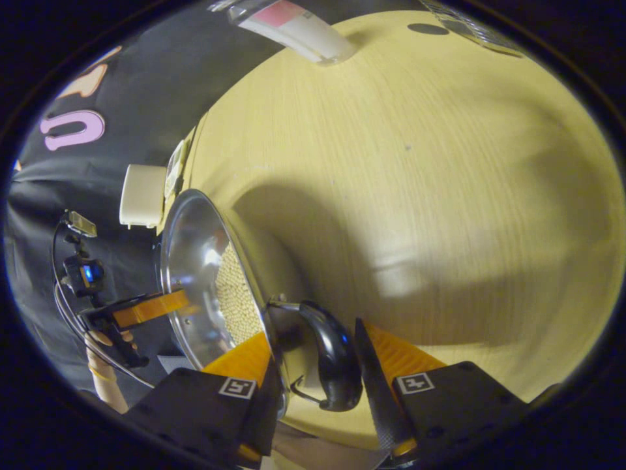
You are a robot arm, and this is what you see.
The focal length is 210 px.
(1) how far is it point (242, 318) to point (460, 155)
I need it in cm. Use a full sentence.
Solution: In the real scene, point (242, 318) and point (460, 155) are separated by 29.2 centimetres, point to point.
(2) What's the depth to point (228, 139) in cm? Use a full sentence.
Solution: Point (228, 139) is at a depth of 29.6 centimetres.
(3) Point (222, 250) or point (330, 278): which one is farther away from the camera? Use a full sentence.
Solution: Measured from the camera, the farther of point (222, 250) and point (330, 278) is point (222, 250).
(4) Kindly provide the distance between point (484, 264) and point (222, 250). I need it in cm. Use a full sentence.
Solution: A string stretched from point (484, 264) to point (222, 250) would measure 27.3 centimetres.
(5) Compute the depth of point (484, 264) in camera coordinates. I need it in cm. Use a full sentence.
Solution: The range from the camera to point (484, 264) is 9.5 centimetres.
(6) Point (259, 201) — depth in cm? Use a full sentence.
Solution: Measured from the camera, point (259, 201) is 22.9 centimetres away.
